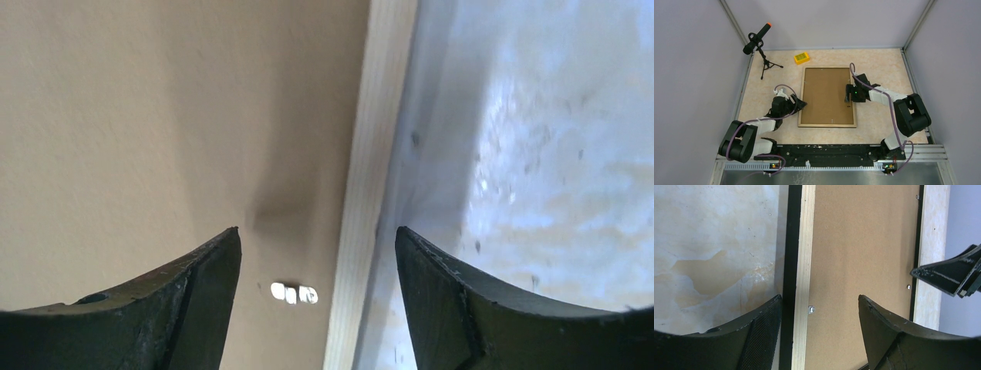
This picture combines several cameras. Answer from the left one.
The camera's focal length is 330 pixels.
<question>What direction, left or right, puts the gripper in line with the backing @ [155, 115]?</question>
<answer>Hmm, left.</answer>
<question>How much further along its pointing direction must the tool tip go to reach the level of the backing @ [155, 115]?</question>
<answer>49 mm or so.</answer>
